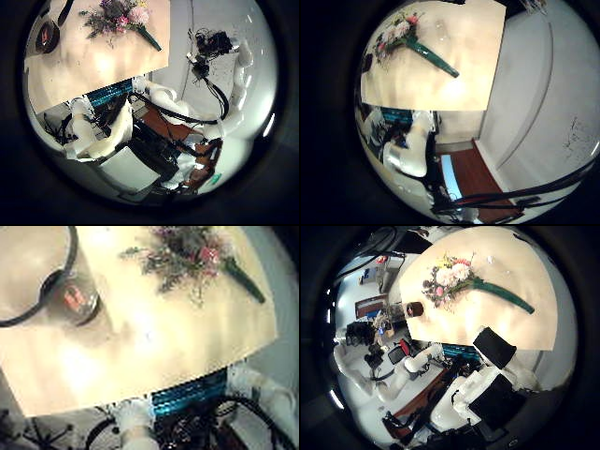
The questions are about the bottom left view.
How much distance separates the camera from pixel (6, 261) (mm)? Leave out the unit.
83
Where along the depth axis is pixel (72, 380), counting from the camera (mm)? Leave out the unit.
303
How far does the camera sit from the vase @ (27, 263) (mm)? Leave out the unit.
123
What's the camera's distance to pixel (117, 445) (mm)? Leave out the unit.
1193
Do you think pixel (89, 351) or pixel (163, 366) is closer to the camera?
pixel (89, 351)
